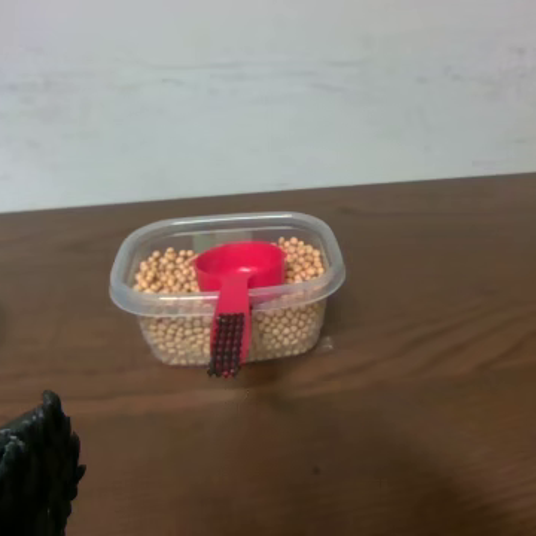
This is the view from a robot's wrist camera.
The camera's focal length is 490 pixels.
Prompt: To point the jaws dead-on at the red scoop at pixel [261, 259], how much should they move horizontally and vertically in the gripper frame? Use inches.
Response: left 1.2 inches; down 2.9 inches

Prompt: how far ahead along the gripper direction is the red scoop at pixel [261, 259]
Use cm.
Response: 25.8 centimeters

